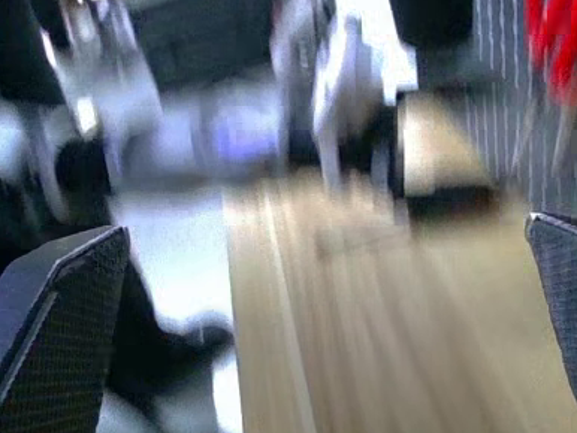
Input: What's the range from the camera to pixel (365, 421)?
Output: 41.4cm
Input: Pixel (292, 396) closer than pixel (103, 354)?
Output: No
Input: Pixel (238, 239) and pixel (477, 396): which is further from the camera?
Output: Pixel (238, 239)
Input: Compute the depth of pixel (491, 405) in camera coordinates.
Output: 40.3cm
